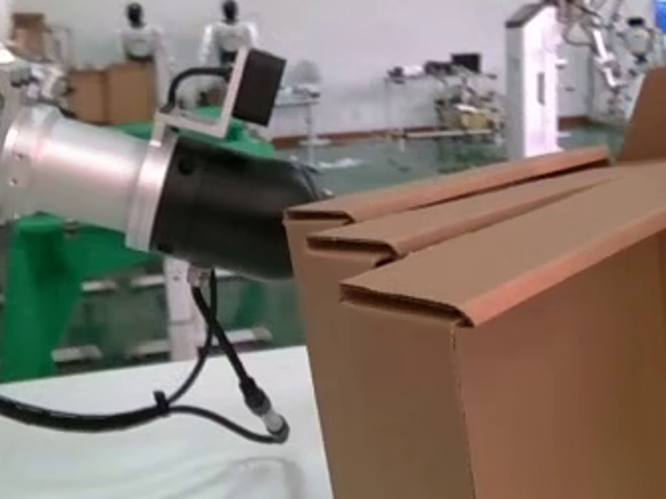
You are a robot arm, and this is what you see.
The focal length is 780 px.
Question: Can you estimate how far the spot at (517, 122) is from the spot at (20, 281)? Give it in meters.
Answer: 2.426

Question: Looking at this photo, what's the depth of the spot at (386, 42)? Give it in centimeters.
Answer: 476.5

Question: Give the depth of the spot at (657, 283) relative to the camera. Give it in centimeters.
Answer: 33.3

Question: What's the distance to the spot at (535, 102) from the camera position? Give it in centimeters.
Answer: 325.2

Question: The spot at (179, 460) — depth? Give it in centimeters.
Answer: 55.8

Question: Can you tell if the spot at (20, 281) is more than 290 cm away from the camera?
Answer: no

